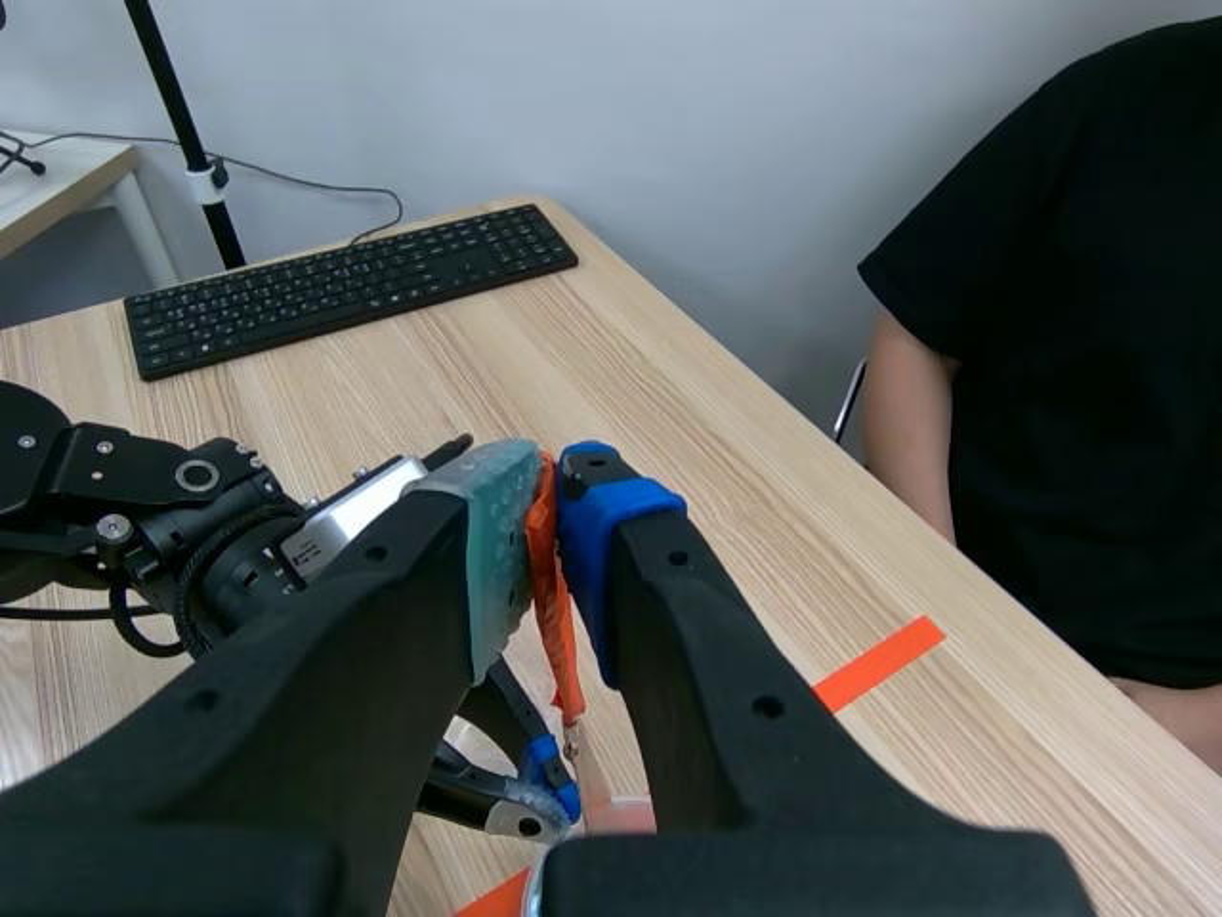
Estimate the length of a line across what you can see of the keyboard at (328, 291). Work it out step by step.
Physical size ≈ 41.8 cm
Opposite edges: (132, 340), (558, 234)
Size in pixels = √((558 − 132)² + (340 − 234)²) = 439 px
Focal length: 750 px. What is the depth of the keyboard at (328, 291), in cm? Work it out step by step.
Depth = focal length × physical size / size in pixels = 750 × 41.8 / 439 = 71.4 cm
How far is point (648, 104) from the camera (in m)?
0.806
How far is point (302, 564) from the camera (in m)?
0.258
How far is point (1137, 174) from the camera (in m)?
0.538
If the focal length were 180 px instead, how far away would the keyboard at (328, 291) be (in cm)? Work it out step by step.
Depth = focal length × physical size / size in pixels = 180 × 41.8 / 439 = 17.1 cm
